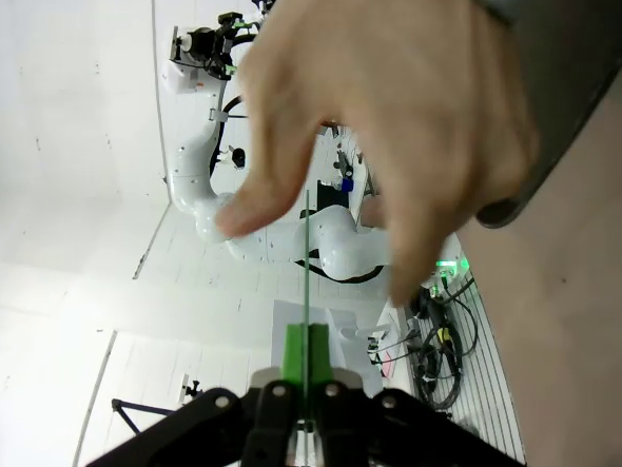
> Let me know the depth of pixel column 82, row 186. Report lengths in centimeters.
352.6 cm
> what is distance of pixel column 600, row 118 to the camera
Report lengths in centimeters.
34.7 cm
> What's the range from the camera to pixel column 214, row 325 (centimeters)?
294.0 cm
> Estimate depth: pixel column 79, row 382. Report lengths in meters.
2.244 m
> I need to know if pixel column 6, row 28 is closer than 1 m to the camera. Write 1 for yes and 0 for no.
0
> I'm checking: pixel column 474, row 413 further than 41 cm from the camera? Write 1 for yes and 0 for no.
1
